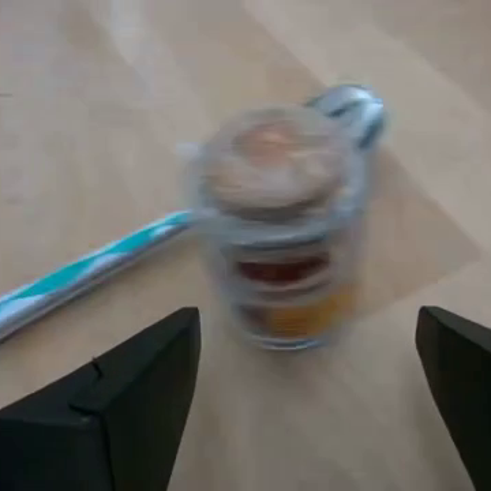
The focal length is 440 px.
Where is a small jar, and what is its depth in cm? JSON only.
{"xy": [280, 165], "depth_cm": 8.8}
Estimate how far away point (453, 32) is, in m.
0.211
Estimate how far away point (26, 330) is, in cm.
13.5
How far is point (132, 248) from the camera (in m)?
0.139
